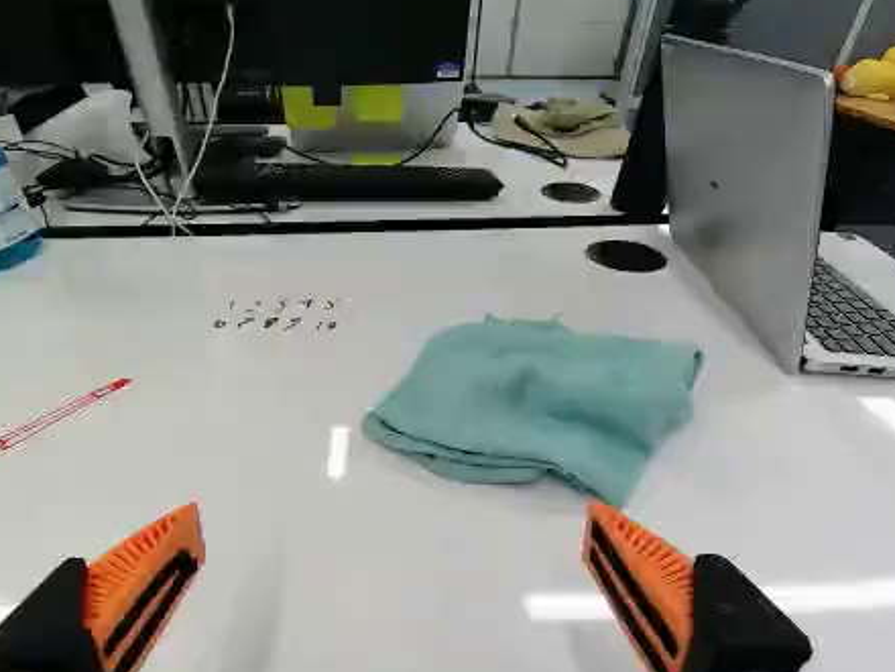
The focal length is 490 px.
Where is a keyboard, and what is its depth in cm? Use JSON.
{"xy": [249, 182], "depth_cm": 67.4}
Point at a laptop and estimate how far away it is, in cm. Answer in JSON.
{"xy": [830, 304], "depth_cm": 45.4}
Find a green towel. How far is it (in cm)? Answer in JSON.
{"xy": [505, 400], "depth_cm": 32.3}
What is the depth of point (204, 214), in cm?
65.5
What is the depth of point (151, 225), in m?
0.631
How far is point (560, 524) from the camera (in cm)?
27.8
